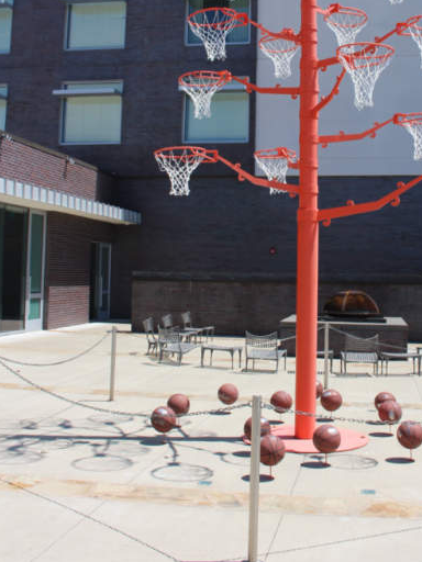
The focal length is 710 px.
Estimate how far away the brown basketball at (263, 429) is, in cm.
896.1
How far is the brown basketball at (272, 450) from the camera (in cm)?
777.7
